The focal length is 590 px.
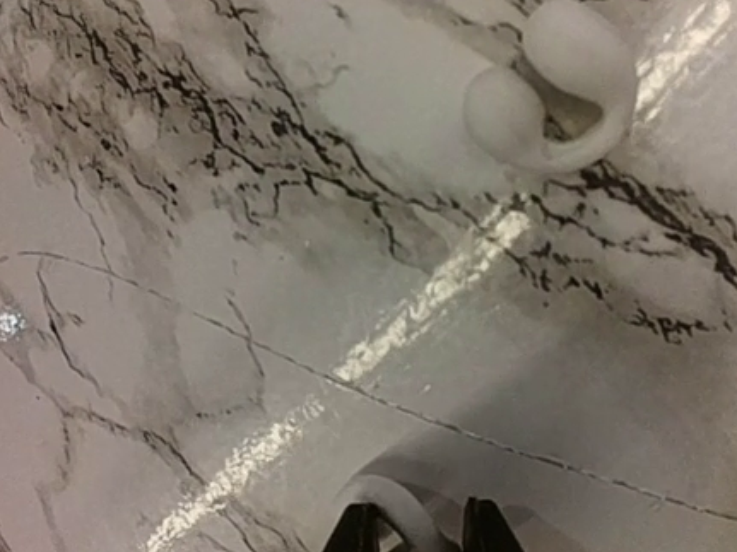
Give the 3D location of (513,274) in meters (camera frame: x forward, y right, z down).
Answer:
(0.094, 0.024, 0.000)

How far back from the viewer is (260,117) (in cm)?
10.5

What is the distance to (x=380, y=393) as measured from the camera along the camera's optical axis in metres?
0.106

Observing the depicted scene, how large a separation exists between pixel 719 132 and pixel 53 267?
14.4 cm

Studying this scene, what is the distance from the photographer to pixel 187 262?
116mm

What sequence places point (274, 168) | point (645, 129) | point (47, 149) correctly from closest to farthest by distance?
point (645, 129) < point (274, 168) < point (47, 149)

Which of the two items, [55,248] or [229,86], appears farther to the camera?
[55,248]

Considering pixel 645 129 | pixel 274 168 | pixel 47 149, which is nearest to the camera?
pixel 645 129

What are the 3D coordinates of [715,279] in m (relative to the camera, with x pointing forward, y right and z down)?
(0.082, 0.055, 0.001)

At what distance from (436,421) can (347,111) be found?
0.186 feet

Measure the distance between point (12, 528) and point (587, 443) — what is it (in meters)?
0.181

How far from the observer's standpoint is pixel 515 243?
0.093m

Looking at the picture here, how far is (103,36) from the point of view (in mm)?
116

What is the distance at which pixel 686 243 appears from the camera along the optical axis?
83mm

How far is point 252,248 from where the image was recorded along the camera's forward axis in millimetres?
110

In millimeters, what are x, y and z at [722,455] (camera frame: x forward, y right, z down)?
(86, 60, 32)

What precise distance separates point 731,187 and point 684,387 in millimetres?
34

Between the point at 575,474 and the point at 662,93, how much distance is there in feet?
0.217

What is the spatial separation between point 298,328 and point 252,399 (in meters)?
0.019

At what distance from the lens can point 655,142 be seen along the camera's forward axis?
8.2cm

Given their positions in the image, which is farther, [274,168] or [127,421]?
[127,421]

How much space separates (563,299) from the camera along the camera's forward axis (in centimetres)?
9.2
